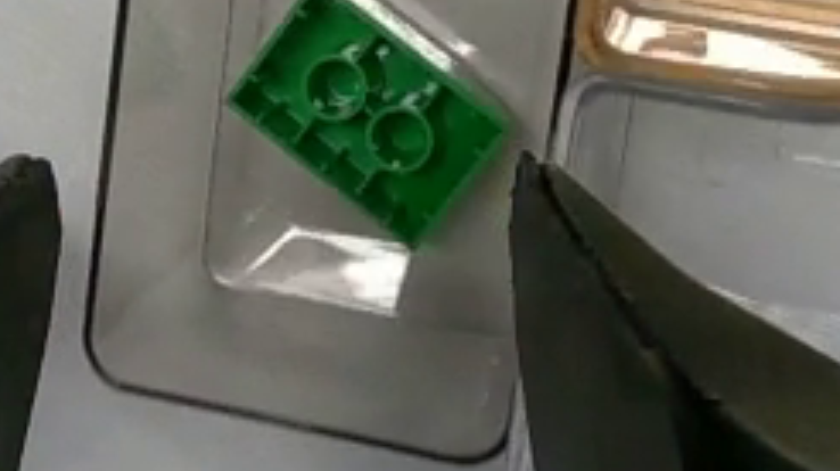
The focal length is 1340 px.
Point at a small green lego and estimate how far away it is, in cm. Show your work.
Location: (350, 90)
Edge pixels: (276, 29), (466, 186)
Size in the image = sqrt((466 - 276)**2 + (186 - 29)**2) = 246 px
Real size ~ 4.8 cm
Depth = focal length * real size / size in the image = 1340 * 4.8 / 246 = 26.1 cm
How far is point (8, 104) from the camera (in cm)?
30.2
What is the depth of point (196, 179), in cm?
29.0
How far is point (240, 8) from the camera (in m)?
0.287
